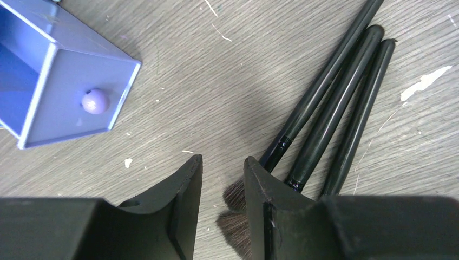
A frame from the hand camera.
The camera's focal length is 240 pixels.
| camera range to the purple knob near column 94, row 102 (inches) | 6.6 |
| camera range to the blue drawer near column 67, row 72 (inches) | 5.7 |
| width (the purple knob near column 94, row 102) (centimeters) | 1.8 |
